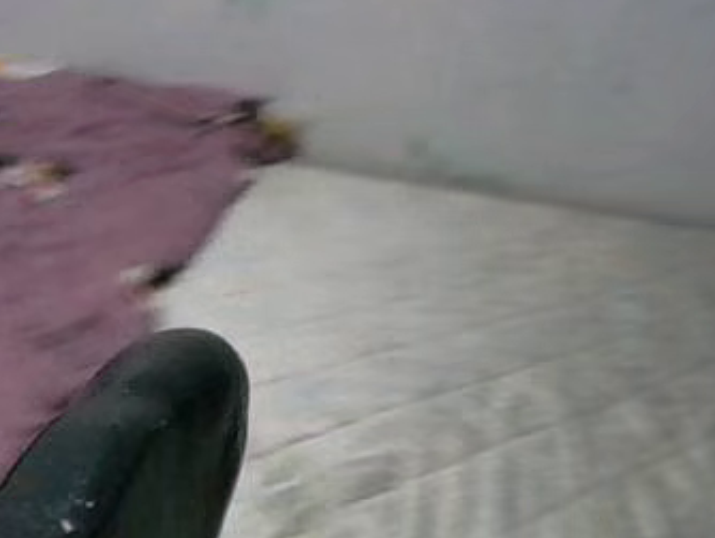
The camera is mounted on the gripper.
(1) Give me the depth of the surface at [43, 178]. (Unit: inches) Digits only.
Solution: 47.6
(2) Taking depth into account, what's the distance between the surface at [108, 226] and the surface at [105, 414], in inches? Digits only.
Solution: 42.0
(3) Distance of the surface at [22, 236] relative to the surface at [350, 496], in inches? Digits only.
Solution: 21.9
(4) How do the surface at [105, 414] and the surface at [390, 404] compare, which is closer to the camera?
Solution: surface at [105, 414]
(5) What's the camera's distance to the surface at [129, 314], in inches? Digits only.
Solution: 36.7
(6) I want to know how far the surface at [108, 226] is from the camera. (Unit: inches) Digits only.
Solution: 43.6
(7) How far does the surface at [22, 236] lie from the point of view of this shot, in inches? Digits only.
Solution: 41.8
